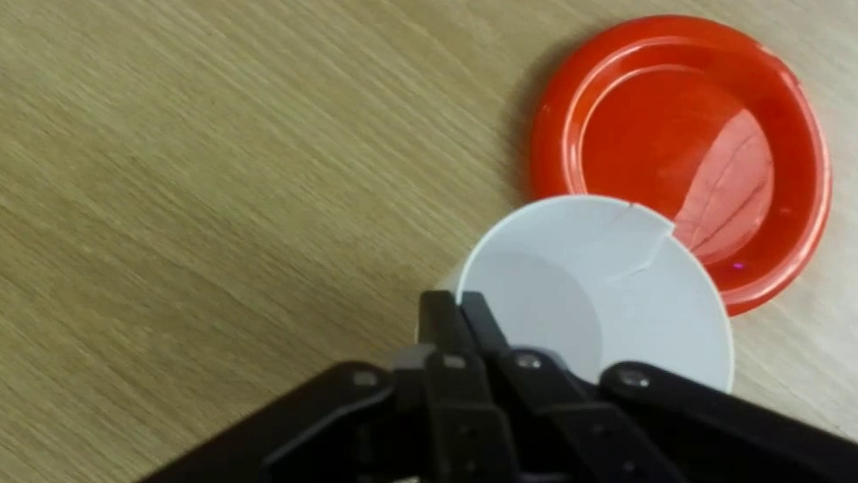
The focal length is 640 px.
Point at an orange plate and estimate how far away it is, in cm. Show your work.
Pixel: (677, 129)
Opposite edges: (559, 69), (823, 224)
Apparent span = √((823 - 559)² + (224 - 69)²) = 306 px
Real span ≈ 13.4 cm
Depth = focal length · real span / apparent span = 640 · 13.4 / 306 = 28.0 cm
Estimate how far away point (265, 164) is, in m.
0.266
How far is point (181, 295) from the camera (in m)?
0.255
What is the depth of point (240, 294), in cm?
25.8
